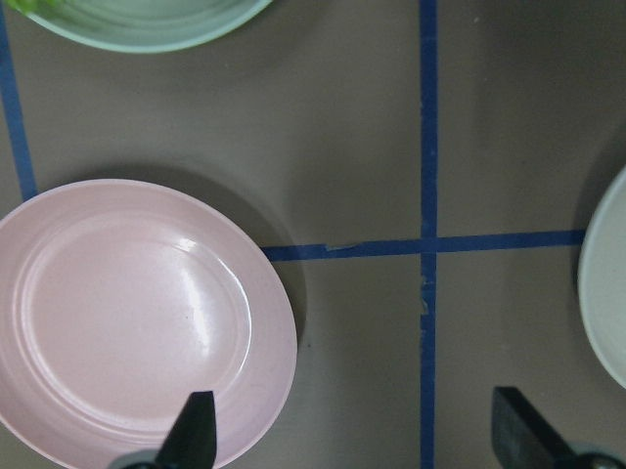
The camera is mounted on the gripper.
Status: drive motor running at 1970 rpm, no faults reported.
Query: Along the viewing direction, how far away is the pink plate seen at 137,322?
Result: 28 cm
Query: Please tell me the depth of the surface at 111,403 as seen from the camera.
Result: 29 cm
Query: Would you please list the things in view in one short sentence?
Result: There is a pink plate, a pale green dish with something bright green at its edge, a white dish, a grey surface with blue lines, and dark gripper fingers.
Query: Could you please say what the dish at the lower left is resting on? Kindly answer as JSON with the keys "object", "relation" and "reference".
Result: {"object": "pink plate", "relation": "on", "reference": "grey surface with blue lines"}
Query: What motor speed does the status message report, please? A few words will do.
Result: 1970 rpm
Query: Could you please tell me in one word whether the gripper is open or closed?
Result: Open
